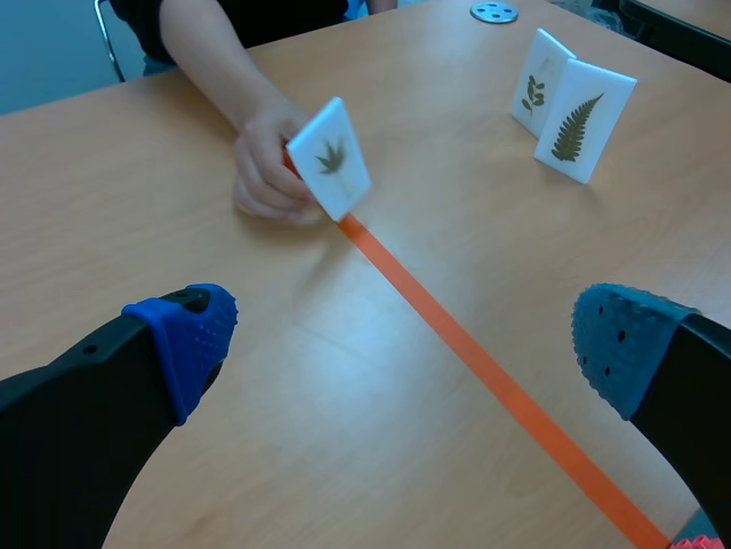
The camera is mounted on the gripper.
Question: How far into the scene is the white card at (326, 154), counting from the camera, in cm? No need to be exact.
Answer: 35

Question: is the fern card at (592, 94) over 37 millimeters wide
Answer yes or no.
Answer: yes

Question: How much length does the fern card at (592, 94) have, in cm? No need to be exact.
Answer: 10

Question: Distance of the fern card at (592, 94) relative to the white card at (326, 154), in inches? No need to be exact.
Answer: 10

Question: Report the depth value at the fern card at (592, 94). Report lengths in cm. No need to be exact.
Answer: 42

